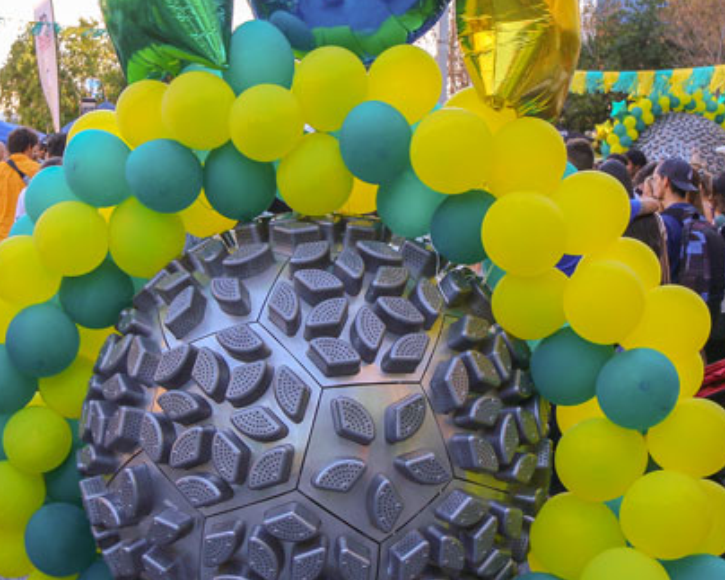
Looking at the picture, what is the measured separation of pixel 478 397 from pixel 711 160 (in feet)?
46.0

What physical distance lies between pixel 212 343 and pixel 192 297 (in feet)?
0.58

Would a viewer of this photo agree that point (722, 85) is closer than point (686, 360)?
No

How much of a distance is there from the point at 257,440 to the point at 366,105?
1.05 meters

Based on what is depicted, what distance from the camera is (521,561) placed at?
11.4 feet

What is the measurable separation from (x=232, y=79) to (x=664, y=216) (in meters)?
4.45

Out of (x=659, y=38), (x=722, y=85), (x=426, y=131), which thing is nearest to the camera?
(x=426, y=131)

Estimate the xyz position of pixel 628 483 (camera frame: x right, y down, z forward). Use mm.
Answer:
(811, 590, 3339)

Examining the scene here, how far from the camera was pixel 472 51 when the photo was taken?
11.2 feet

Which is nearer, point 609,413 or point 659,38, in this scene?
point 609,413

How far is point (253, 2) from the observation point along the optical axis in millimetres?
3802

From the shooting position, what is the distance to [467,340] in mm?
3279

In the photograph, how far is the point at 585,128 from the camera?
31309mm

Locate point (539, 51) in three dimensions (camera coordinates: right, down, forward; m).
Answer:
(0.54, -0.73, 3.34)

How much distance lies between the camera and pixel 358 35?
3676mm

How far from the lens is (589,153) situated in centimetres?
736

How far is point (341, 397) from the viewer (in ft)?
10.2

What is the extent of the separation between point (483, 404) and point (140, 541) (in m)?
1.11

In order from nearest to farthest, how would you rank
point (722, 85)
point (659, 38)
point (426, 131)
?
point (426, 131) < point (722, 85) < point (659, 38)

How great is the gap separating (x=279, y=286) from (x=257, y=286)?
71 millimetres

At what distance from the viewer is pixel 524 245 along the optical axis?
3.18 meters

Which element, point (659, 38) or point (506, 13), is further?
point (659, 38)

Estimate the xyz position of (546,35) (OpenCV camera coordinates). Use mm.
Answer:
(559, -775, 3335)
